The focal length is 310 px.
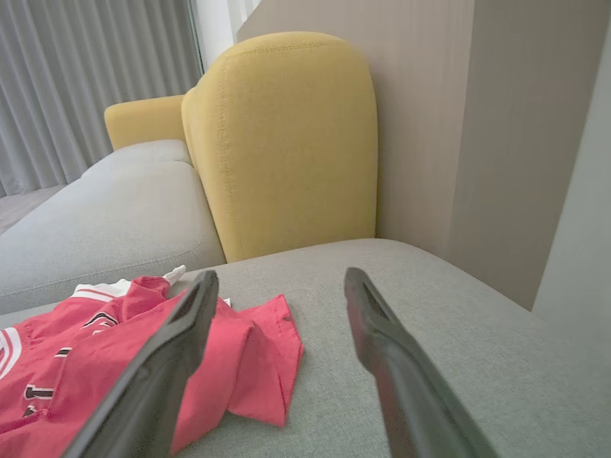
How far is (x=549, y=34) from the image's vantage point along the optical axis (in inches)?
17.67

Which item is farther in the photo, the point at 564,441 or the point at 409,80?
the point at 409,80

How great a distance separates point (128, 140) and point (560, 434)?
2.96 meters

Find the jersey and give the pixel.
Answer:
(123, 362)

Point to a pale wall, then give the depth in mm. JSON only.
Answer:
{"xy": [601, 159], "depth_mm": 523}

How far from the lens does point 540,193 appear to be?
1.807 feet

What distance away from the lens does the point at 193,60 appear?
3.29 meters

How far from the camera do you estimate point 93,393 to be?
7.70 inches

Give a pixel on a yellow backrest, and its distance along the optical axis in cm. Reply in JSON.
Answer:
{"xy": [282, 140], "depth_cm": 51.7}

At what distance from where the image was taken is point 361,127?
561 mm

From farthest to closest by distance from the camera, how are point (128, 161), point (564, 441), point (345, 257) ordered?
point (128, 161) → point (345, 257) → point (564, 441)

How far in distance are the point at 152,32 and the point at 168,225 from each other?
3.31 meters

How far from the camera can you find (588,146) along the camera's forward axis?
21.23 inches

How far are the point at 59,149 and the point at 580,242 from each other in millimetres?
3972

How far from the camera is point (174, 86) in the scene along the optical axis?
3.29 metres

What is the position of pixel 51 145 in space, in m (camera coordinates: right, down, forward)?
(-2.600, -0.864, 3.024)

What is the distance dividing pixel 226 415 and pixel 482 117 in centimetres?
47.7

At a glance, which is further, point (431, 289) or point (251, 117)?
point (251, 117)

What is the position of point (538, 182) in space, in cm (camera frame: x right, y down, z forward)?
(37.6, -7.5, 54.1)

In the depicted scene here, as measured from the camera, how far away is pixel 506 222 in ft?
1.78
